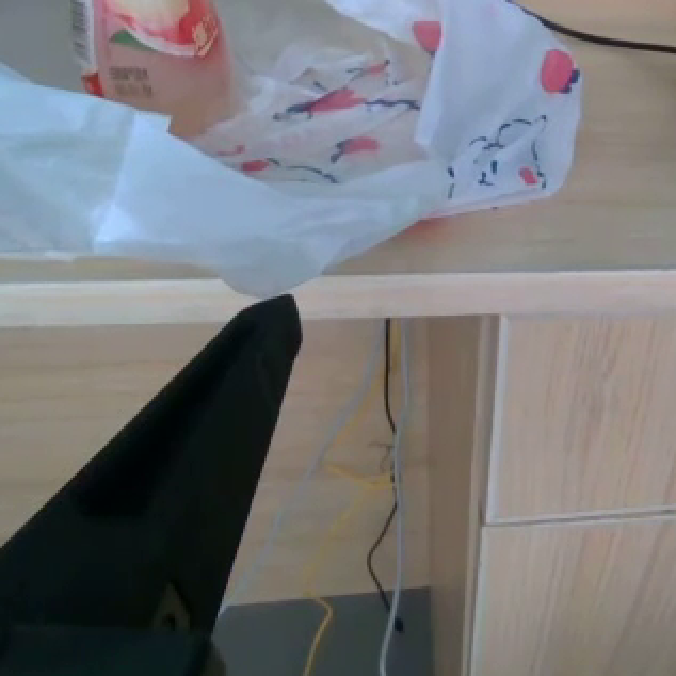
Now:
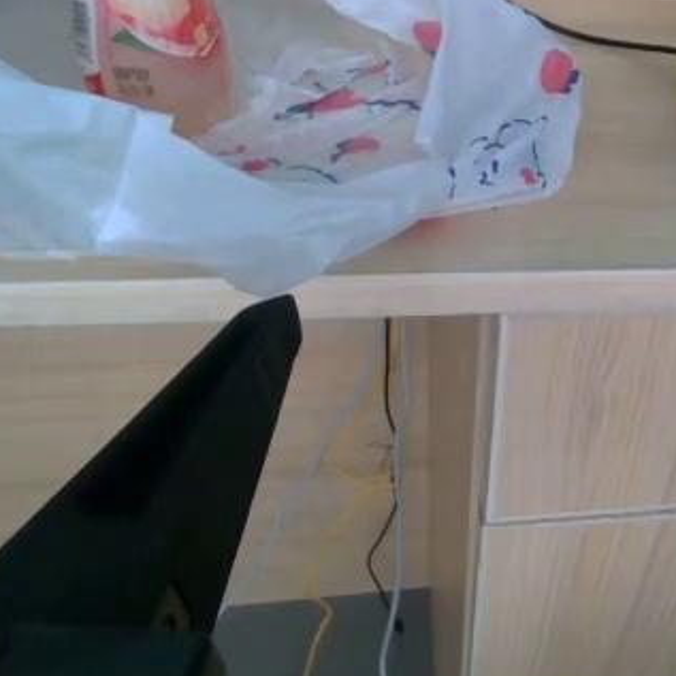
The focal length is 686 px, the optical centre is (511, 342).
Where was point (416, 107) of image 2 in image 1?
[416, 107]
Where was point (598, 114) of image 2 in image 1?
[598, 113]
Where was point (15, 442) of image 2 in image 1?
[15, 442]
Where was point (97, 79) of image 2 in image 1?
[94, 80]
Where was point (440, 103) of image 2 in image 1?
[439, 103]
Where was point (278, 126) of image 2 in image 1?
[277, 127]
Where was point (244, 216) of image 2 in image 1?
[242, 217]
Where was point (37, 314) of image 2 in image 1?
[35, 315]
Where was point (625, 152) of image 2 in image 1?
[626, 152]
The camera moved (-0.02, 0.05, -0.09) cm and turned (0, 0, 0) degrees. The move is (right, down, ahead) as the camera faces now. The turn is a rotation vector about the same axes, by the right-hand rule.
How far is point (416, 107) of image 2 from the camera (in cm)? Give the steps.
Same point in image 1: (416, 107)
Lens distortion: small
With the camera's turn undone = (416, 107) rotated by (0, 0, 0) degrees = (416, 107)
Shift in x = 416 - 416 = 0 px, too small to triangulate
Depth ≈ 33.4 cm
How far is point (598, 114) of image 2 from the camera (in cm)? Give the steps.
Same point in image 1: (598, 113)
Lens distortion: small
With the camera's turn undone = (598, 113) rotated by (0, 0, 0) degrees = (598, 113)
Shift in y = 113 - 114 = -1 px, too small to triangulate
Depth ≈ 42.1 cm
